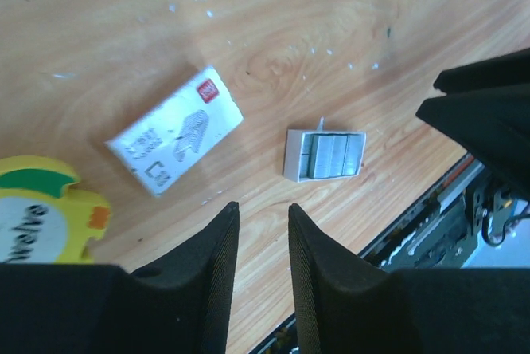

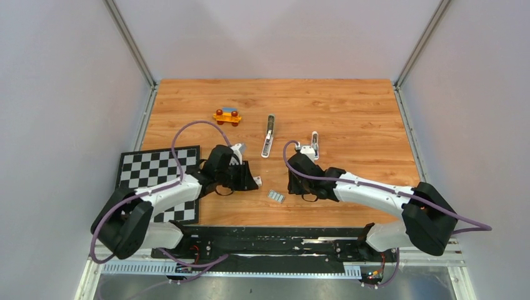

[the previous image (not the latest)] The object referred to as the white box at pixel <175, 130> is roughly 0.05m long.
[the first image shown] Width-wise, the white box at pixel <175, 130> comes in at 0.03m.
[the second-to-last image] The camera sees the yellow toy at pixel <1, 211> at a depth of 0.11m.
